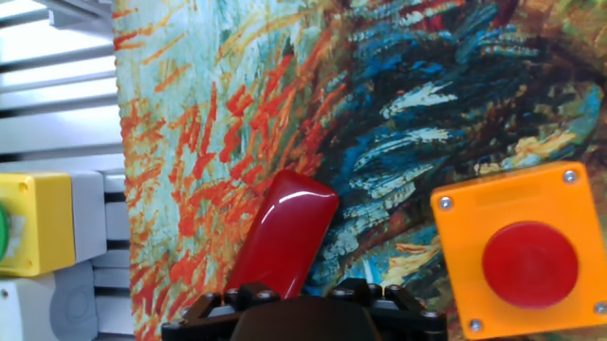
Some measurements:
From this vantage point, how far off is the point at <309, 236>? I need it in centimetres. 27.8 centimetres
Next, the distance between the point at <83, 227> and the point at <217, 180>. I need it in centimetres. 11.1 centimetres
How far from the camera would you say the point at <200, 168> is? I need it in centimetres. 33.1 centimetres
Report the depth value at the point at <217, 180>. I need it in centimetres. 32.7 centimetres
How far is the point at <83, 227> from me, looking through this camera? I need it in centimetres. 33.4 centimetres
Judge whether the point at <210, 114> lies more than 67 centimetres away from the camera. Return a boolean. false
